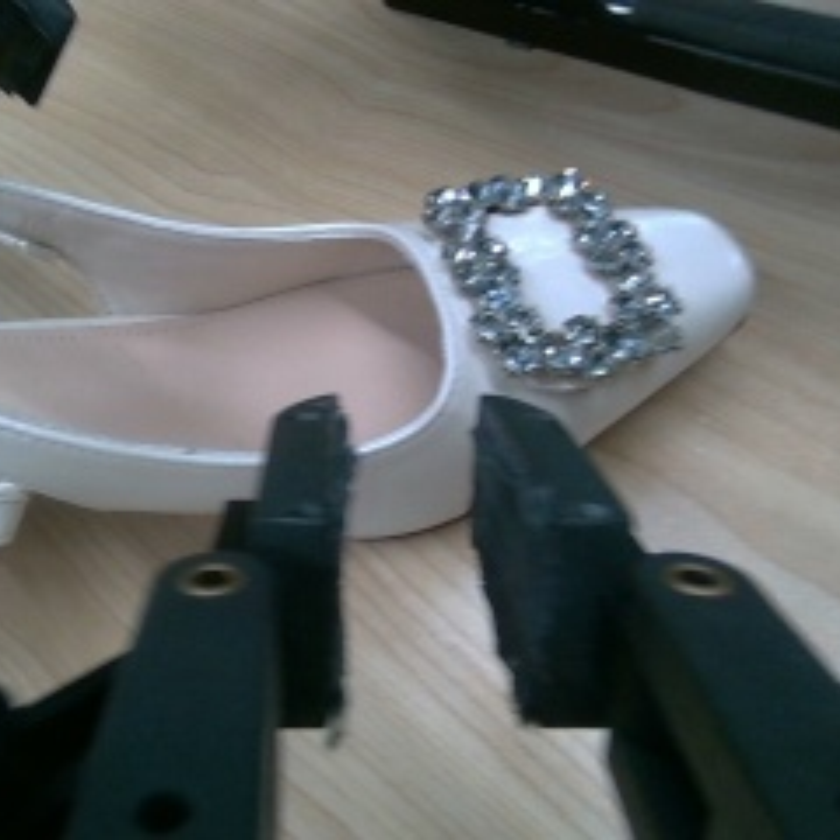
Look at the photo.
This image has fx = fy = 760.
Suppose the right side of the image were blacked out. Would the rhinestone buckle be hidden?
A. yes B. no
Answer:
A.
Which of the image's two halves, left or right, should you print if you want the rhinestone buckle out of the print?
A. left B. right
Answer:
A.
